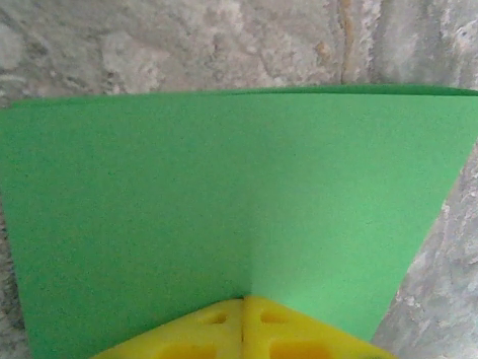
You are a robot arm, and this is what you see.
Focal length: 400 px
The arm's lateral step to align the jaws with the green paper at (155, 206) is 1.4cm left.
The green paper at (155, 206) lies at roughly 6.5cm from the camera.
